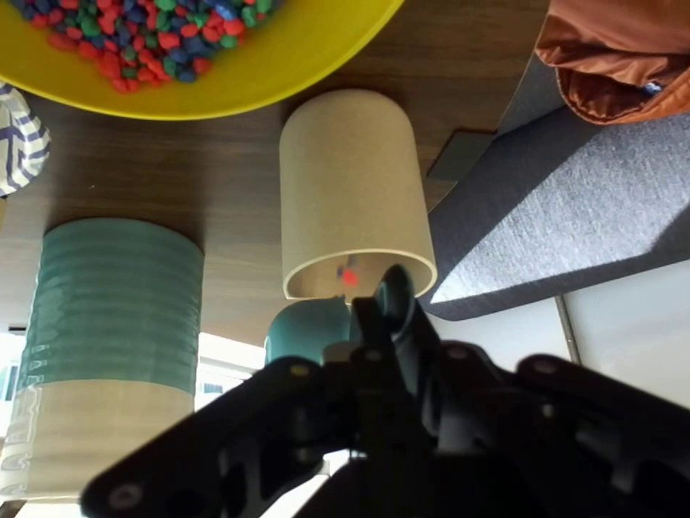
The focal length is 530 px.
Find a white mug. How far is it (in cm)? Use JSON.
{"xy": [354, 187], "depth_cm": 26.5}
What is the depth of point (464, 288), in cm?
168.0
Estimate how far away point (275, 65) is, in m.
0.209
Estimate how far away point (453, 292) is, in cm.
171.5
